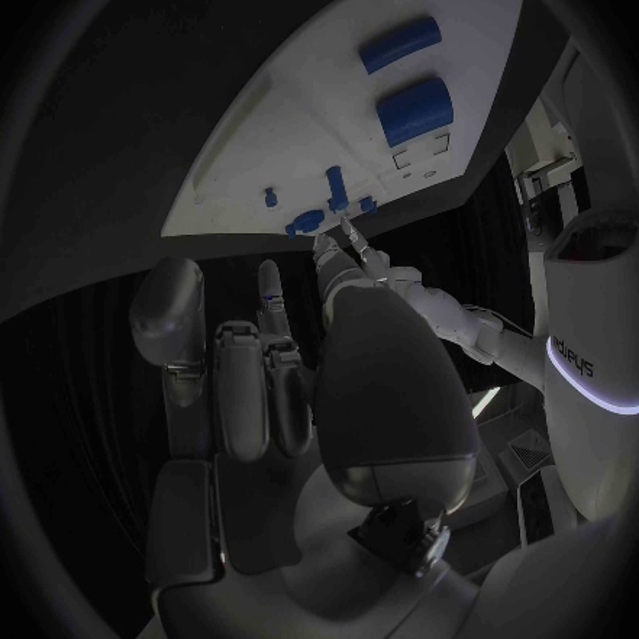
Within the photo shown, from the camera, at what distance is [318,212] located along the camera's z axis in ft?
1.052

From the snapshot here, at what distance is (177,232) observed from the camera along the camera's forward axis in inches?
7.85

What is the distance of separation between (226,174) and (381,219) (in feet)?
1.573

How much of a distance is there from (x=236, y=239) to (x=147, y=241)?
165 millimetres

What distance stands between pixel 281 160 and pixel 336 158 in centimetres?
5.8

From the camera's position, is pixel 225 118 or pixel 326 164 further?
pixel 326 164

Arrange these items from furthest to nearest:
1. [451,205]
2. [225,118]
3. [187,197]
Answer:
[451,205], [187,197], [225,118]

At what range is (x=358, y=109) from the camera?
12.0 cm

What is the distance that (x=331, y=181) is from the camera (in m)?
0.184

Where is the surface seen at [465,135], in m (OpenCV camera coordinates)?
(0.186, -0.184, 0.163)

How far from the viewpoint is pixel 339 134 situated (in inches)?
5.78

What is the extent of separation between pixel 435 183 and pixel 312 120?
32.4cm

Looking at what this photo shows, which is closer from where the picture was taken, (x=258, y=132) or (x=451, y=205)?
(x=258, y=132)

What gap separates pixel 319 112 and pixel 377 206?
0.295 meters

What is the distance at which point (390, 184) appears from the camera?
0.284 m

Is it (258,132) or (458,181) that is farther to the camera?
(458,181)

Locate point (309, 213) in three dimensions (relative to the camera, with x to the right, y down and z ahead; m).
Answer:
(-0.017, -0.145, 0.316)

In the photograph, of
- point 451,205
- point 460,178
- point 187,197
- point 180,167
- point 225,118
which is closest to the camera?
point 225,118

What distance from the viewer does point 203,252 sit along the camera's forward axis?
12.31 inches

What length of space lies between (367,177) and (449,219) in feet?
4.415

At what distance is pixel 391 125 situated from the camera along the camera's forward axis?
0.114 metres

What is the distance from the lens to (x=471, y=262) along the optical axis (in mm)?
1155

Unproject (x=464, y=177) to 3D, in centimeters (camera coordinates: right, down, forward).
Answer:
(31.9, -24.6, 31.5)
